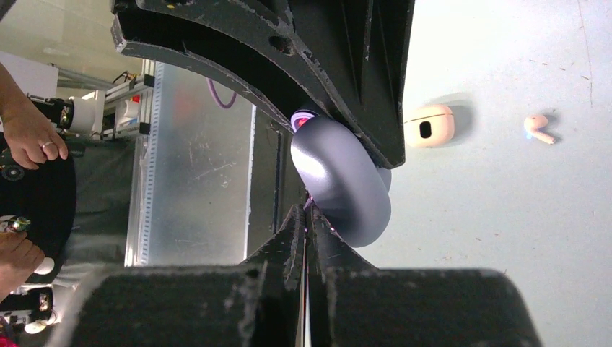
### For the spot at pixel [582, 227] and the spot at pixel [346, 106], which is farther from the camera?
the spot at pixel [582, 227]

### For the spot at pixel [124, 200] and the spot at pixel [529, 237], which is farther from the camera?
the spot at pixel [124, 200]

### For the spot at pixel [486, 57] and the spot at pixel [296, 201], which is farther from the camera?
the spot at pixel [296, 201]

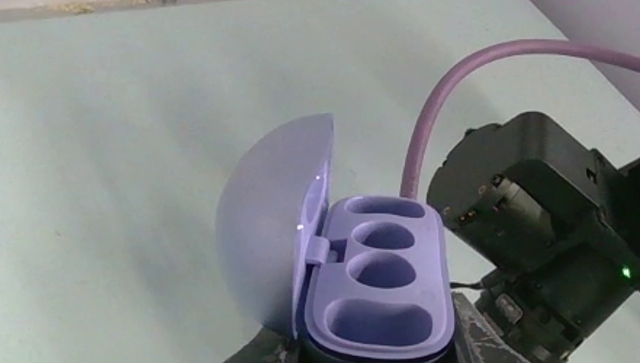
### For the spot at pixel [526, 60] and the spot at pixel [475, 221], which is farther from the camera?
the spot at pixel [526, 60]

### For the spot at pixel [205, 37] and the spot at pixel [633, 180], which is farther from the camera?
the spot at pixel [205, 37]

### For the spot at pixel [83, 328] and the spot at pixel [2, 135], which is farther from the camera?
the spot at pixel [2, 135]

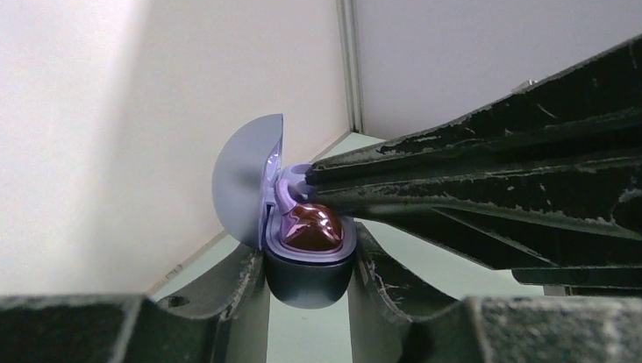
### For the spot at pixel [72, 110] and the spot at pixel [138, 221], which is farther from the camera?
the spot at pixel [138, 221]

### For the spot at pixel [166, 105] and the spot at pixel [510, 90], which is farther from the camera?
the spot at pixel [510, 90]

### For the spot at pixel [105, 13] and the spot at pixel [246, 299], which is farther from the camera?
the spot at pixel [105, 13]

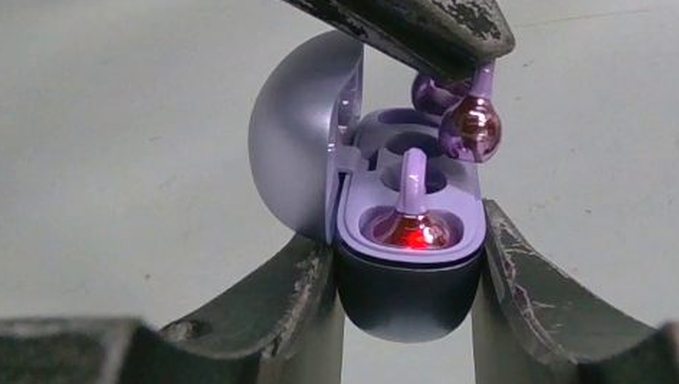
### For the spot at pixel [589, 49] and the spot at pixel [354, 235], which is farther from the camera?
the spot at pixel [589, 49]

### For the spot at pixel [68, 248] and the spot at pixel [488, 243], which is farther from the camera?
the spot at pixel [68, 248]

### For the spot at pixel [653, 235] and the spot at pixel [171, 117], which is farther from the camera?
the spot at pixel [171, 117]

